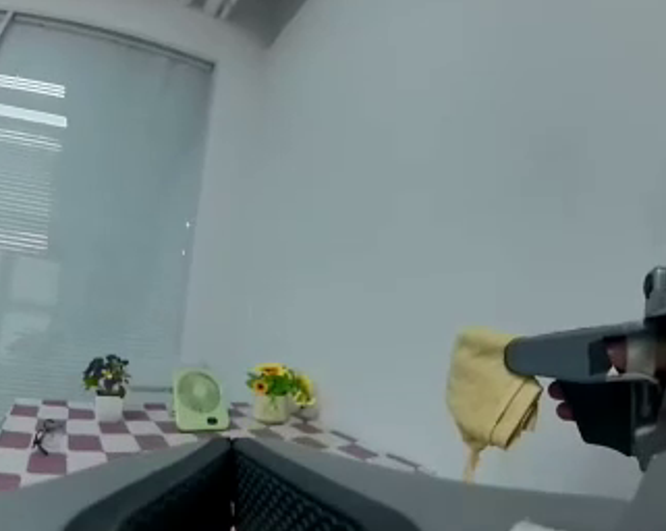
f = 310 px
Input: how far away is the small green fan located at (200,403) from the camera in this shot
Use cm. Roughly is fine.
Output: 65 centimeters
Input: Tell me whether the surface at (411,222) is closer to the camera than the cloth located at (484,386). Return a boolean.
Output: false
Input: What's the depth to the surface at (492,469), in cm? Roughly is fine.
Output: 50 centimeters
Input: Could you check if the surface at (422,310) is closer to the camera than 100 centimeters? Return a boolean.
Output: true
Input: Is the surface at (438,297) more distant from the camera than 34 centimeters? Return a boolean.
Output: true
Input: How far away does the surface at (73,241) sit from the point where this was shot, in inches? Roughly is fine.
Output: 36 inches
